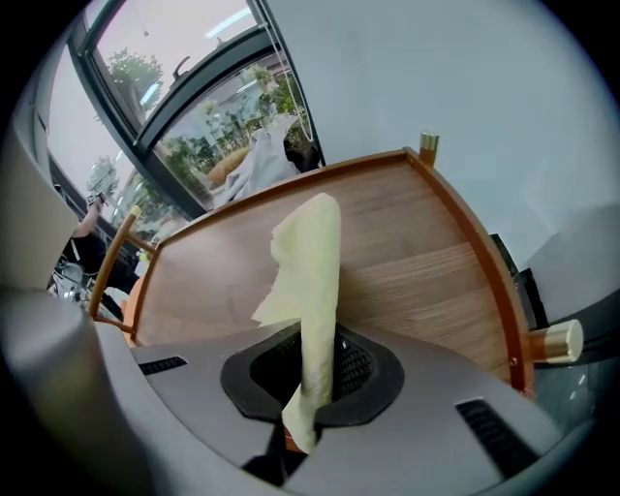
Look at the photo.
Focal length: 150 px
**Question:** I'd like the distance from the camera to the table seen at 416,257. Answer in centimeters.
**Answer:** Its depth is about 10.8 cm.

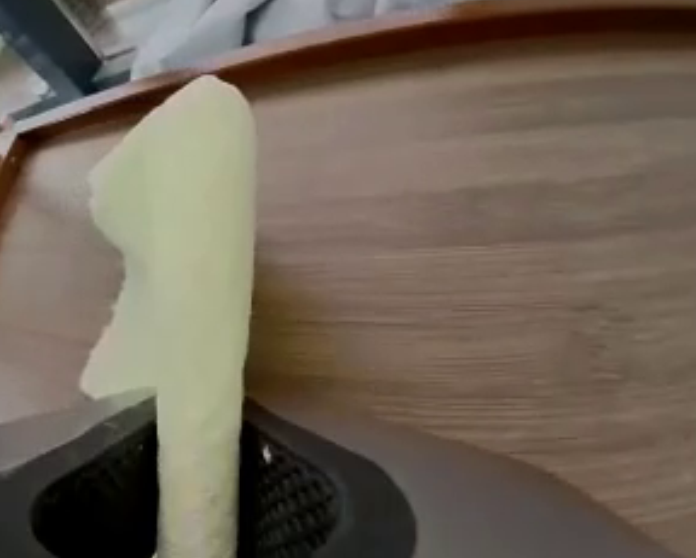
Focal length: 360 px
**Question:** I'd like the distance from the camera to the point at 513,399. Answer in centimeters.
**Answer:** Its depth is about 10.5 cm.

